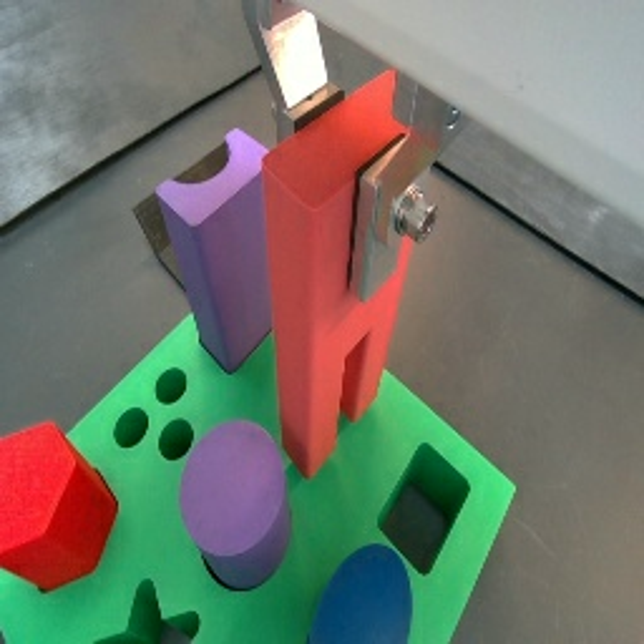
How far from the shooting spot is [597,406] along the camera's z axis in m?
0.312

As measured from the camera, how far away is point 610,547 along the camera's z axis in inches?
10.35

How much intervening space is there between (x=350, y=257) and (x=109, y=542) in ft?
0.620

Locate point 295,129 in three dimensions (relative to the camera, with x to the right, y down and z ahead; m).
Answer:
(-0.006, -0.048, 0.129)

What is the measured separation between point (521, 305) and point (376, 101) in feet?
0.931

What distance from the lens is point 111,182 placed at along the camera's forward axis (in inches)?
17.98

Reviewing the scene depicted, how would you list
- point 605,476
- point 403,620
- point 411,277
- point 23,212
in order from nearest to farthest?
point 403,620, point 605,476, point 411,277, point 23,212

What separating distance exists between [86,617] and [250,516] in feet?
0.349

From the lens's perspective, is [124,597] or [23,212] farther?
[23,212]

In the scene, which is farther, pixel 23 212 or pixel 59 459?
pixel 23 212

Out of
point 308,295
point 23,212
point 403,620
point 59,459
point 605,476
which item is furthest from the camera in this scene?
point 23,212

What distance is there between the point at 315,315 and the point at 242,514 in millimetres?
83

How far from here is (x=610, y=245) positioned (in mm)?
368

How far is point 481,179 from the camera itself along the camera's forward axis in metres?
0.428

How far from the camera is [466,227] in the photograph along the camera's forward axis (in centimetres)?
41.1

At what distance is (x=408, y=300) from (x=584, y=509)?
179 millimetres

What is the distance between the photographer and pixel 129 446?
0.271m

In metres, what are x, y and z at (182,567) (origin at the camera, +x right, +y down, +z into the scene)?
(-0.073, 0.100, 0.215)

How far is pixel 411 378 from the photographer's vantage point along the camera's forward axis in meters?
0.327

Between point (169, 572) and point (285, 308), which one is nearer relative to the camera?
point (285, 308)

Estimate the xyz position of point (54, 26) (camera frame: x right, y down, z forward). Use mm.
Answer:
(-294, -253, 441)

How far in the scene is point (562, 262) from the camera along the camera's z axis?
0.386 meters

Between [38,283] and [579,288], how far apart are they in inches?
20.61
